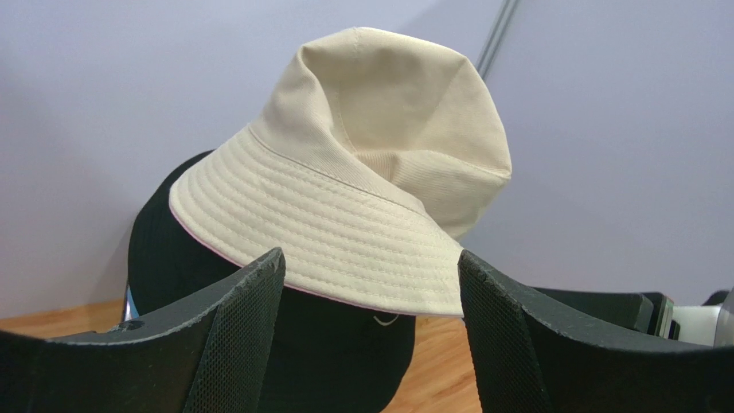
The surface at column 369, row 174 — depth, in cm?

19.2

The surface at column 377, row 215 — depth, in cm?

18.7

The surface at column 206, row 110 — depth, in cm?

62.7

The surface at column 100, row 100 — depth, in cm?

53.1

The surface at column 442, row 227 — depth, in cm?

25.2

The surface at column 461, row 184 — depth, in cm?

24.1

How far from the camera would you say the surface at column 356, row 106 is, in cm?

23.4

